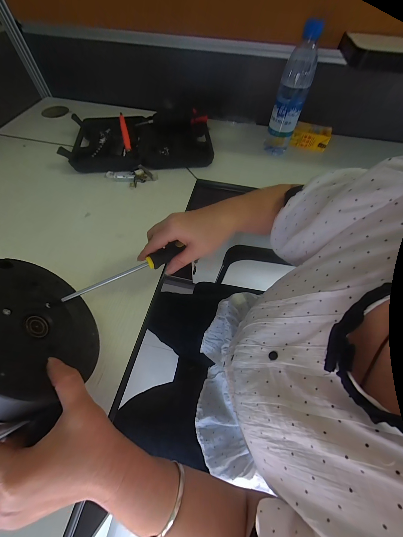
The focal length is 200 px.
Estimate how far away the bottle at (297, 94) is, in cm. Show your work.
Edge pixels: (316, 18), (271, 153)
Actual span ≈ 31.4 cm
Span in pixels = √((316 - 271)² + (153 - 18)²) = 142 px
Distance from the camera = focal length × actual span / span in pixels = 200 × 31.4 / 142 = 44.2 cm
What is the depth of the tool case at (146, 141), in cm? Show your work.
Edge pixels: (57, 150), (212, 144)
Actual span ≈ 40.4 cm
Span in pixels = √((212 - 57)² + (150 - 144)²) = 155 px
Distance from the camera = focal length × actual span / span in pixels = 200 × 40.4 / 155 = 52.1 cm
